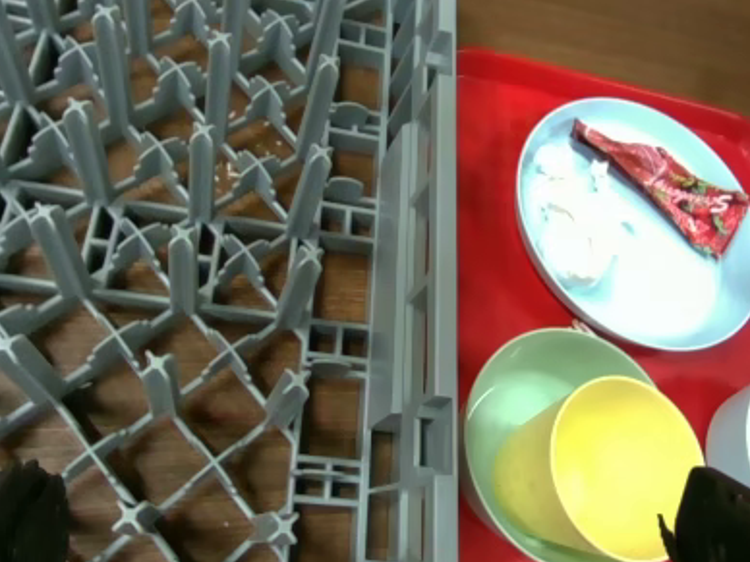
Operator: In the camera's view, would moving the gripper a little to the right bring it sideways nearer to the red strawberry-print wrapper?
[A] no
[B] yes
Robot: B
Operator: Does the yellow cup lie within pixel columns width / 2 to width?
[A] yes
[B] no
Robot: A
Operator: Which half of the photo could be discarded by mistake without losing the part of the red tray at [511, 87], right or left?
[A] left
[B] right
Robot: A
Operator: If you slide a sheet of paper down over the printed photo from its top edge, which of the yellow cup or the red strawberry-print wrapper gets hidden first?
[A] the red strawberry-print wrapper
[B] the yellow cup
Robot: A
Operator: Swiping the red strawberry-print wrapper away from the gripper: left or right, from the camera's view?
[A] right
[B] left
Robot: A
